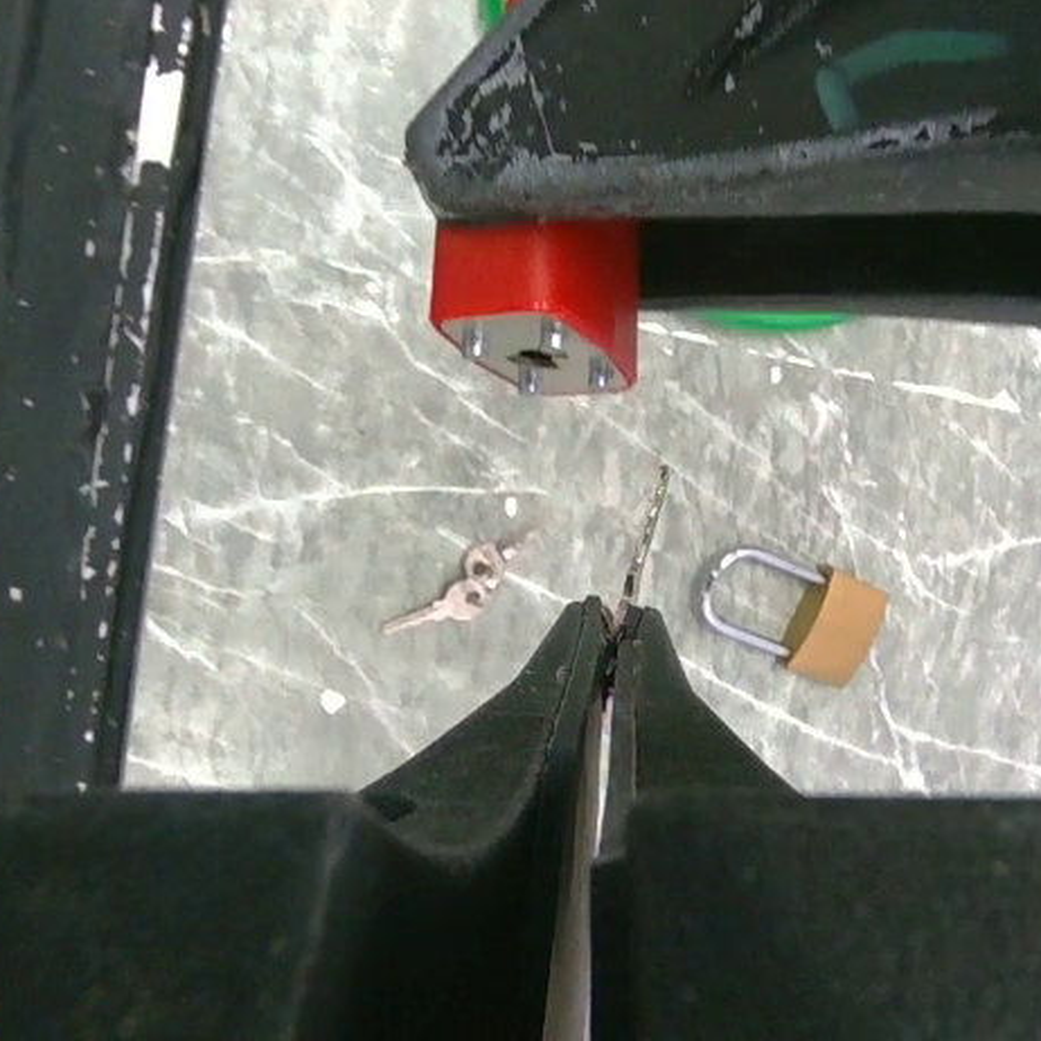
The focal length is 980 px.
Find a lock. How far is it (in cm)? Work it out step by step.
Pixel: (821, 647)
Edge pixels: (775, 656), (805, 567)
Size in the image = √((805 − 775)² + (656 − 567)²) = 94 px
Real size ≈ 4.9 cm
Distance = focal length × real size / size in the image = 980 × 4.9 / 94 = 51.1 cm
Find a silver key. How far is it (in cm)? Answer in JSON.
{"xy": [456, 607], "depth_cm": 41.0}
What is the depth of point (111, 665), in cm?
34.9
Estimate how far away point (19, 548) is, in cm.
32.4
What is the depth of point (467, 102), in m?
0.109
